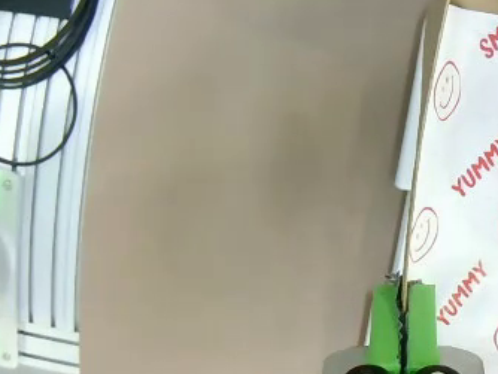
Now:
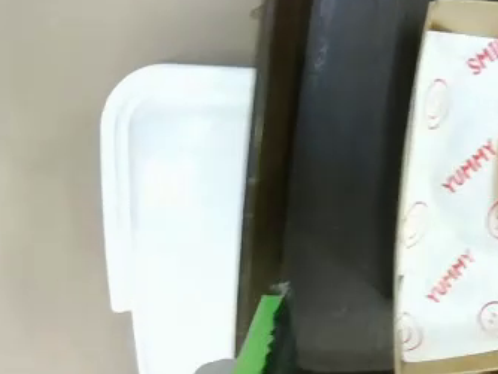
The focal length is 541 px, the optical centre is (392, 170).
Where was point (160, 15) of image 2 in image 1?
out of view
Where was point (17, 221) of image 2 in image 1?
[308, 99]
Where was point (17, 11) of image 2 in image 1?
out of view
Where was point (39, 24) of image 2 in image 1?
out of view
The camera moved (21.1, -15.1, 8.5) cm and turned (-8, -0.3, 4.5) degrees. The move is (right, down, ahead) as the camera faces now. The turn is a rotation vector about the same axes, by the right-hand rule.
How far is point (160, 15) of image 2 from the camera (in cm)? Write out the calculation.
Match in image 1: out of view, so can't triangulate
Depth by eye ≈ 34.1 cm
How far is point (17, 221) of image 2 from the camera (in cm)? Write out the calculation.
Match in image 1: (308, 99)
Lens distortion: too large to triangulate
Depth by eye ≈ 34.0 cm
